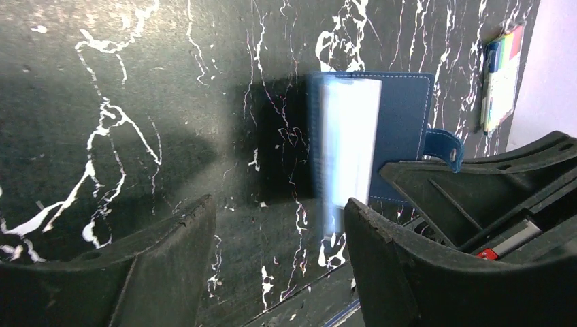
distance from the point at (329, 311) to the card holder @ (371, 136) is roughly 21.0 cm
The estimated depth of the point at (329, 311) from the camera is 31.0 cm.
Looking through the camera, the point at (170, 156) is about 16.2 cm away.
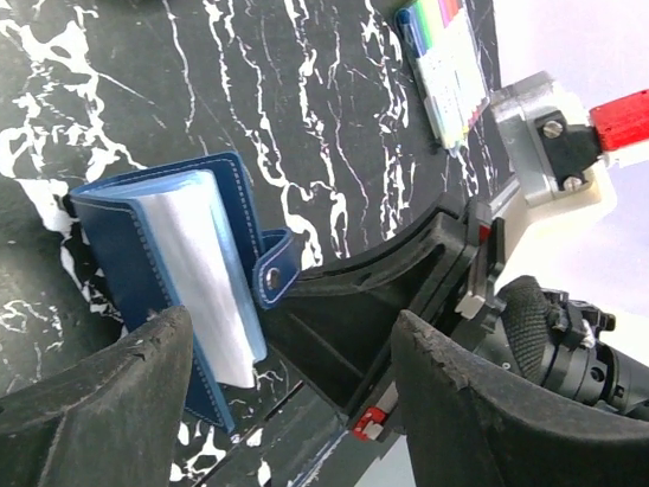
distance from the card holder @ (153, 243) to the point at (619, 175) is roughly 59.4 cm
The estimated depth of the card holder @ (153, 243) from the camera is 19.1 cm.
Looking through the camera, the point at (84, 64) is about 22.8 cm away.
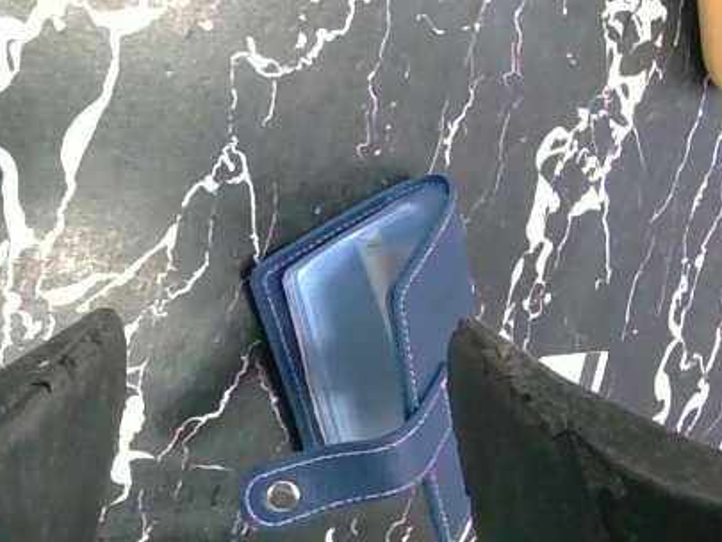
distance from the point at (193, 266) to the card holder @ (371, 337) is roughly 6.6 cm
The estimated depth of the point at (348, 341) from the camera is 25.4 cm.
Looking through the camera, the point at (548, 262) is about 33.6 cm away.
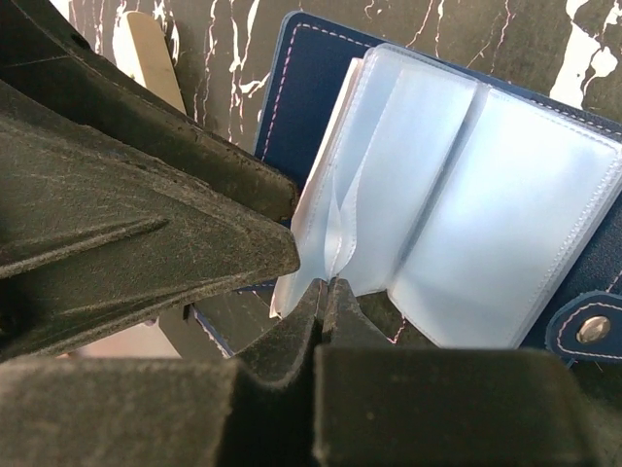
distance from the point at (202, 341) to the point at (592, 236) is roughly 32.0 cm
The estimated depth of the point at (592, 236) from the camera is 11.3 cm.
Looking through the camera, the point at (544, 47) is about 14.0 cm away.
